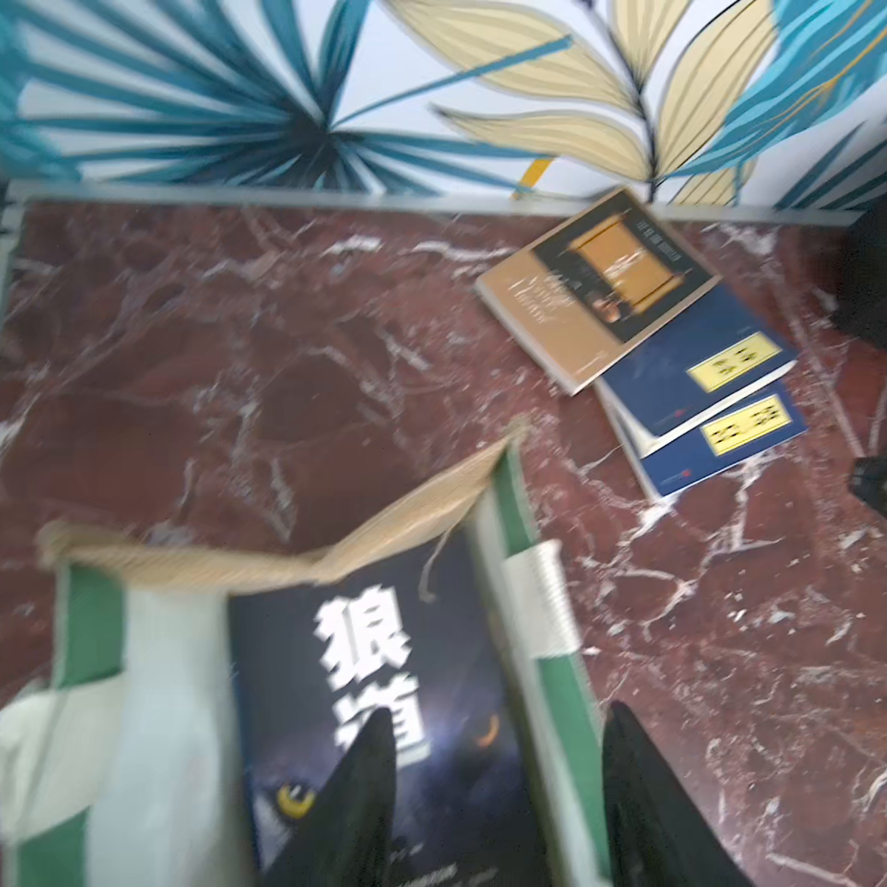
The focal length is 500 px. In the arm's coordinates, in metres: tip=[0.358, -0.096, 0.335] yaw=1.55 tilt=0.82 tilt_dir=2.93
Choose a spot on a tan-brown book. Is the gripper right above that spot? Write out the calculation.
Tan-brown book: at (596, 292)
Spot straight below the gripper: (426, 659)
Gap right in the image ≈ 0.158 m
Gap up in the image ≈ 0.307 m
Image right, in the arm's axes = (cos(yaw), sin(yaw)) = (cos(1.55), sin(1.55)) = (0.021, 1.000)
Image up, in the arm's axes = (-sin(yaw), cos(yaw)) = (-1.000, 0.021)
Move = gap right × image right + gap up × image up = 0.158 × (0.021, 1.000) + 0.307 × (-1.000, 0.021) = (-0.304, 0.164) m
Goal = tip + move = (0.358, -0.096) + (-0.304, 0.164) = (0.054, 0.068) m
Length of the move = √((-0.304)² + 0.164²) = 0.345 m
Lined up (within 0.02 m)? 0.345 ≥ 0.02, so no
